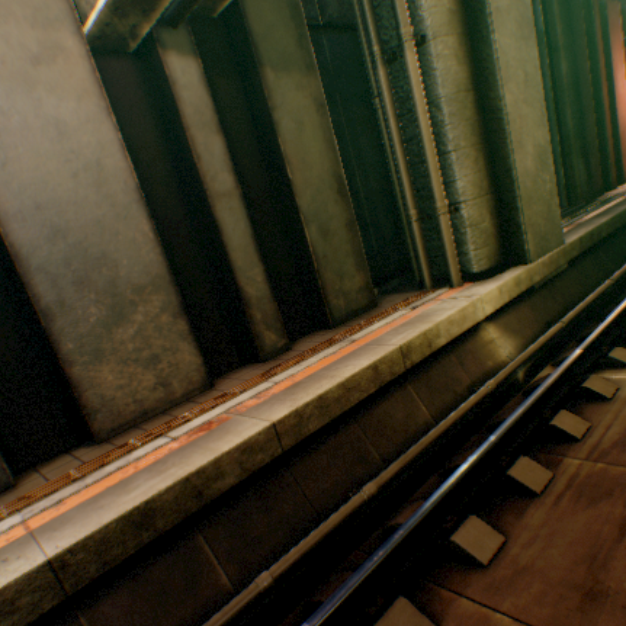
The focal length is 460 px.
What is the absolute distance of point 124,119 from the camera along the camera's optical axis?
5.96 metres

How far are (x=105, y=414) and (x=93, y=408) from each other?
0.47ft

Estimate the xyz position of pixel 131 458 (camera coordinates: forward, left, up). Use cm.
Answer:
(440, 175, -142)

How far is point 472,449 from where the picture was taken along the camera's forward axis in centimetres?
479

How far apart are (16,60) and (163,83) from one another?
161 cm

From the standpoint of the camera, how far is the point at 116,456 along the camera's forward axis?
178 inches

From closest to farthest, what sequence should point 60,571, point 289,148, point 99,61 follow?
point 60,571
point 99,61
point 289,148

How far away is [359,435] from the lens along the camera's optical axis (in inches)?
195

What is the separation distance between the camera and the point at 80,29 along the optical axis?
539cm

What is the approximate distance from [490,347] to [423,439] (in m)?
2.31

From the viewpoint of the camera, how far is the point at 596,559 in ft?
10.4

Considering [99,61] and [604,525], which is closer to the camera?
[604,525]

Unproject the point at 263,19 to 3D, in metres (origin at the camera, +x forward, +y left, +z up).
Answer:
(6.99, 0.68, 4.04)

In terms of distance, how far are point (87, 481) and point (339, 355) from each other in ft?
10.3

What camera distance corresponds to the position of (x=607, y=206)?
12.5 metres

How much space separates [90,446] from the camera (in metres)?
5.12

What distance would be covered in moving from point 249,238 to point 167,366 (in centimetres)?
209

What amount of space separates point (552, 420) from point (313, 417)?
8.63 feet

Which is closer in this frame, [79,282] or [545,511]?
[545,511]

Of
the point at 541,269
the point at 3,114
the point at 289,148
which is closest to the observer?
the point at 3,114

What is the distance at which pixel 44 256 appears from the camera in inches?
194

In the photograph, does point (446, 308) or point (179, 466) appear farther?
point (446, 308)

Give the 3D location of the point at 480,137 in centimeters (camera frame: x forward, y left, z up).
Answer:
(784, -272, 281)
